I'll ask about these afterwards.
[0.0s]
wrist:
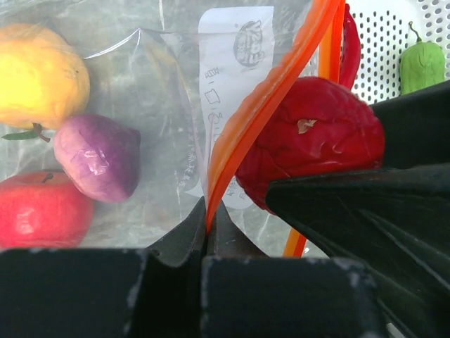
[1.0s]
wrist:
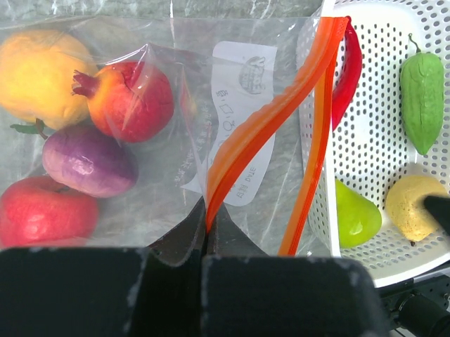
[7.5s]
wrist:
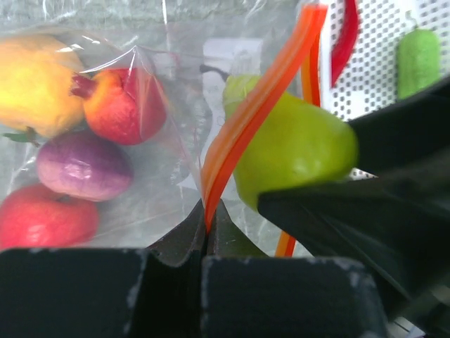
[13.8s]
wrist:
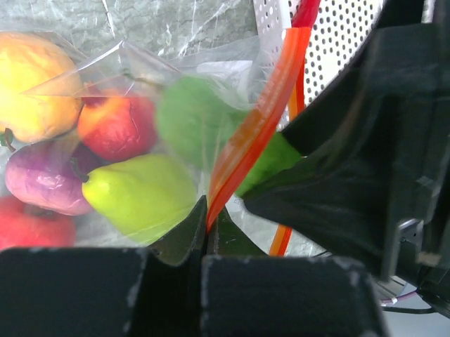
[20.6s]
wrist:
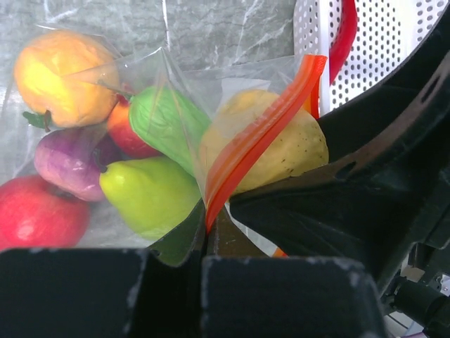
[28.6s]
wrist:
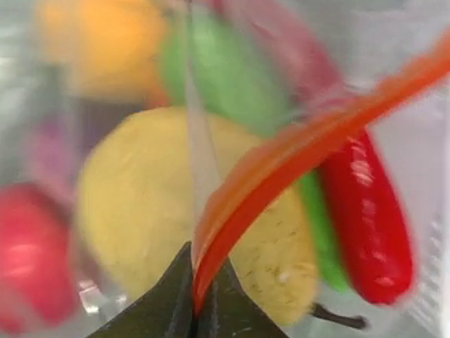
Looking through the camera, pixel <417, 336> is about 43 centimetres away.
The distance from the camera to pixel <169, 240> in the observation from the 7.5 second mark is 9 centimetres.
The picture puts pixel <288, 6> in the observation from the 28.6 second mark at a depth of 37 centimetres.
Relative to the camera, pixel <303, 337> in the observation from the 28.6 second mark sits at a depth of 39 centimetres.
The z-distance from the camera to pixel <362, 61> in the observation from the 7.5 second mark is 37 centimetres.
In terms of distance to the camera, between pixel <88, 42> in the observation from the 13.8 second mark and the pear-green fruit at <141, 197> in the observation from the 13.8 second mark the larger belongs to pixel <88, 42> in the observation from the 13.8 second mark.
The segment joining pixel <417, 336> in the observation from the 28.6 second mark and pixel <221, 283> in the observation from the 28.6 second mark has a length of 37 centimetres.
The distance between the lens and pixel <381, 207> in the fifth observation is 9 centimetres.
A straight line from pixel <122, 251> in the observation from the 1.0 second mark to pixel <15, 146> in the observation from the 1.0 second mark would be 30 centimetres long.
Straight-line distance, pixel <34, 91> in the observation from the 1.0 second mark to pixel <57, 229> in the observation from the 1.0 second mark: 11 centimetres.
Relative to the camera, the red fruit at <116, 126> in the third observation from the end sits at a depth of 23 centimetres.
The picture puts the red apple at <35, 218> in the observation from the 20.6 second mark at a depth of 22 centimetres.
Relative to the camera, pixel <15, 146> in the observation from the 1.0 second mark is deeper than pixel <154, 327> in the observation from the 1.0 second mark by 22 centimetres.
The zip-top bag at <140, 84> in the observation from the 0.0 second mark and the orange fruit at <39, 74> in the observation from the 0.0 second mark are 10 centimetres apart.
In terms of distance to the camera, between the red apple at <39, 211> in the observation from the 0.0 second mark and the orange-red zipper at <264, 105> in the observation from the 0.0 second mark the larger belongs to the red apple.
